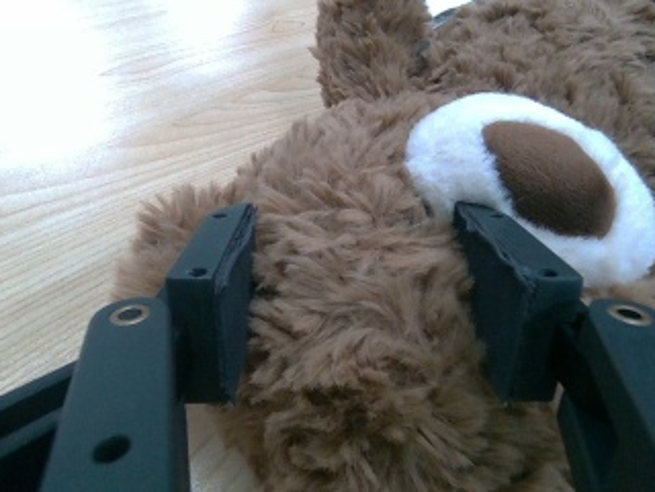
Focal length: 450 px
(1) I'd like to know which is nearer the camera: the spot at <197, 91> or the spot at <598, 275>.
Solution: The spot at <598, 275>
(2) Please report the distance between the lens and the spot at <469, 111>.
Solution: Around 10.5cm
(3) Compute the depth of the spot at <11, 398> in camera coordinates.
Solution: Around 6.4cm
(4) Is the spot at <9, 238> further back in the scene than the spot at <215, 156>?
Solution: No
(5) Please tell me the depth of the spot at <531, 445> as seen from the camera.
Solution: Around 8.2cm
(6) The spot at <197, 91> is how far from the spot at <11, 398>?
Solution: Around 21.8cm
